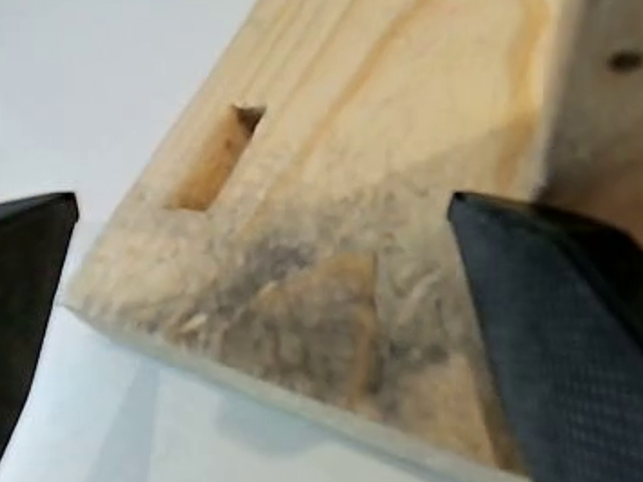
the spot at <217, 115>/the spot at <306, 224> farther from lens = the spot at <217, 115>
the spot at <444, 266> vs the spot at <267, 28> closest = the spot at <444, 266>
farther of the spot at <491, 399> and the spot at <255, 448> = the spot at <255, 448>
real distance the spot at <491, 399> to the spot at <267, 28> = 132 mm
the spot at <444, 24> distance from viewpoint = 142 mm
